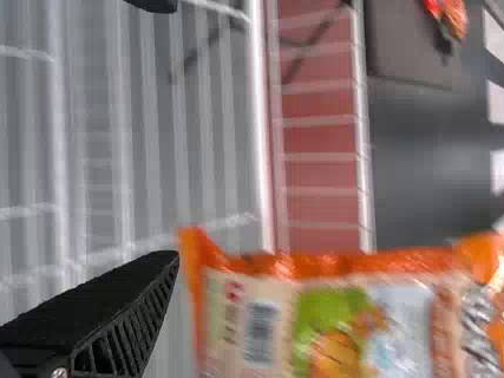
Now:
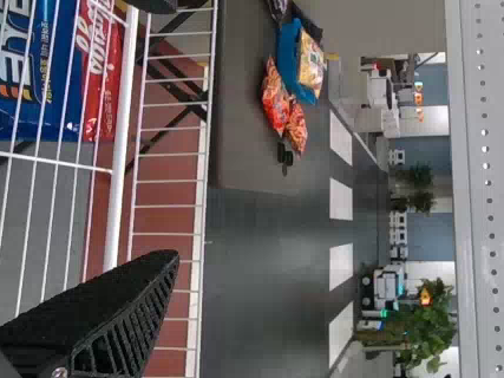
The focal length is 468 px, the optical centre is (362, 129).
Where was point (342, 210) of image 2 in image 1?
[502, 114]
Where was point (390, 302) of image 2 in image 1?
out of view
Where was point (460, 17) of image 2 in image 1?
out of view
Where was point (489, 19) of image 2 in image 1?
out of view
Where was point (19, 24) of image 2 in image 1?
out of view
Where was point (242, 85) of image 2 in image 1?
out of view
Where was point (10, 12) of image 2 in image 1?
out of view
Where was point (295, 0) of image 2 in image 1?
out of view
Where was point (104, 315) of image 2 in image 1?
on the gripper
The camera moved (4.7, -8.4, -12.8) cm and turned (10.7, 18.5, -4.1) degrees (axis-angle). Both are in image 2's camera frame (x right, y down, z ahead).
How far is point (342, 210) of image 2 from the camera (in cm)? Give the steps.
Same point in image 1: (502, 114)
Lens distortion: small
With the camera's turn undone = (502, 114) rotated by (-10.7, -18.5, 4.1) degrees = (345, 206)
Shift in y = 206 - 210 = -4 px, too small to triangulate
Estimated depth ~ 685.0 cm
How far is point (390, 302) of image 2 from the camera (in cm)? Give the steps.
Same point in image 1: out of view, so can't triangulate
Estimated depth ~ 835.8 cm
